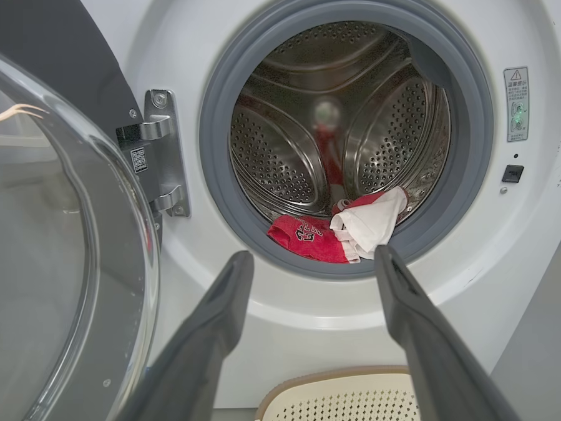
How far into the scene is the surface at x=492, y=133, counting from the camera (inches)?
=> 11.8
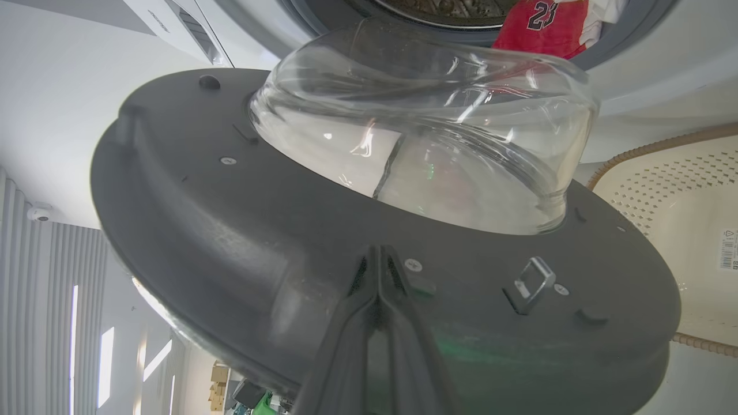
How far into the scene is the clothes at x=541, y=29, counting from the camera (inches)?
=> 12.0
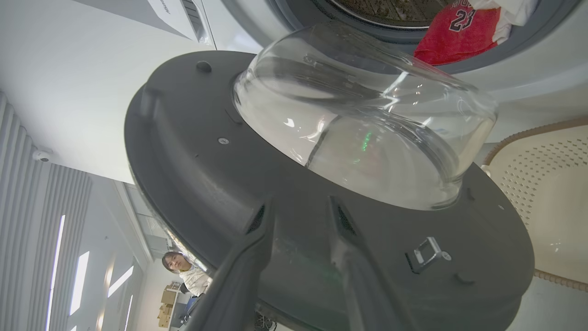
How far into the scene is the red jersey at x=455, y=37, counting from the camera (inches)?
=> 12.4
